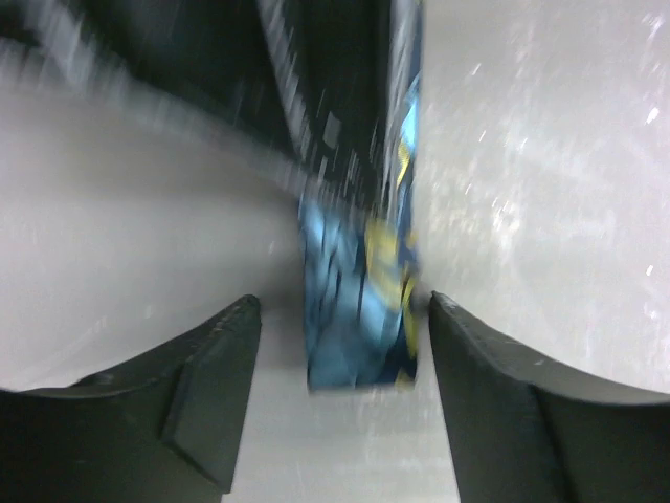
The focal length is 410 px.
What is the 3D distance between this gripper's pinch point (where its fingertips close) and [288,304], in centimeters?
2.1

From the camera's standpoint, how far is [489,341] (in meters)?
0.098

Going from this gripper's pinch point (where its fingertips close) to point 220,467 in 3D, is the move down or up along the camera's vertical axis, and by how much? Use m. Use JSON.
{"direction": "down", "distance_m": 0.036}

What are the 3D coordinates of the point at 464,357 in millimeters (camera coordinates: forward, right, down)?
(103, 31, 27)

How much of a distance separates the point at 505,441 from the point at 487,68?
116 mm

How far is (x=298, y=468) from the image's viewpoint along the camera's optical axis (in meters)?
0.166

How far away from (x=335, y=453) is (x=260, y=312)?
0.066 metres

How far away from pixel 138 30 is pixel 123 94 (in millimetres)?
12

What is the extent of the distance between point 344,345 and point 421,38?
0.338 ft

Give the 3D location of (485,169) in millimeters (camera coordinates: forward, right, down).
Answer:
(143, 51, -29)

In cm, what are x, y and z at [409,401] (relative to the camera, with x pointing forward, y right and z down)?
(15.9, 2.7, 5.8)

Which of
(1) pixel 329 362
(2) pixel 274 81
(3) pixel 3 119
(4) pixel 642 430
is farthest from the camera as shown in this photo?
(3) pixel 3 119

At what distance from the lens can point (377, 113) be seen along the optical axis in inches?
3.72

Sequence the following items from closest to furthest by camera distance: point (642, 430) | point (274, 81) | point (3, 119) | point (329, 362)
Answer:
1. point (642, 430)
2. point (274, 81)
3. point (329, 362)
4. point (3, 119)

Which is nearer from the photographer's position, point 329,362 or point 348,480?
point 329,362

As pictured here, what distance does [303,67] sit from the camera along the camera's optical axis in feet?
0.280

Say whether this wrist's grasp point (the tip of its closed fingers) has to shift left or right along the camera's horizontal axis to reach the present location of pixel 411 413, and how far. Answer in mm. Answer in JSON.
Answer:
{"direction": "right", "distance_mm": 27}

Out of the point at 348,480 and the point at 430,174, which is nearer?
the point at 430,174

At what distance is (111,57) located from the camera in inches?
2.98

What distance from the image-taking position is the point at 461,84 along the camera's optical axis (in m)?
0.138

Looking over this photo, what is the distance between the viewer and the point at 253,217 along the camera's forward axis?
14.7 centimetres

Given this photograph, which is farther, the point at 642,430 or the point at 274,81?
the point at 274,81

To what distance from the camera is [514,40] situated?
135mm

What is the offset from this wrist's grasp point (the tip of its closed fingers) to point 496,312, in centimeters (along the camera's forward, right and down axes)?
(0.3, 5.8, 0.4)

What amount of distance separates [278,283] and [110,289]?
0.210 feet

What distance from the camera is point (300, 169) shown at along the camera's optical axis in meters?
0.103

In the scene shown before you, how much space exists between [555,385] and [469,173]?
90 mm
